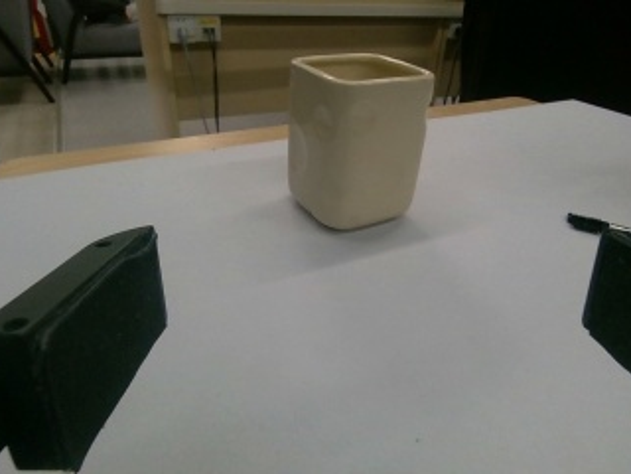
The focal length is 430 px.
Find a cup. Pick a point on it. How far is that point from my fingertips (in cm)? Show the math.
Where the fingertips would meet: at (368, 261), depth ≈ 11.2 cm
Cup: at (359, 139), depth ≈ 26.9 cm
Forward = object depth - fingertip depth = 26.9 - 11.2 = 15.7 cm
Right of the fingertips ≈ 1.0 cm
Down from the fingertips ≈ -6.7 cm
Total distance = sqrt(forward^2 + right^2 + down^2) = sqrt(15.7^2 + 1.0^2 + (-6.7)^2) = 17.1 cm
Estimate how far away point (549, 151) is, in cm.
48.5
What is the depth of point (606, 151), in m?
0.49
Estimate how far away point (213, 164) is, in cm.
40.4
